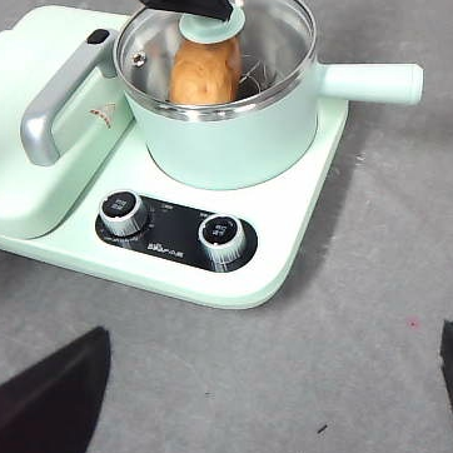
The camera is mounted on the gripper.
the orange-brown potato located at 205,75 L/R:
Left
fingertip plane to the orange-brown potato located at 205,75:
329 mm
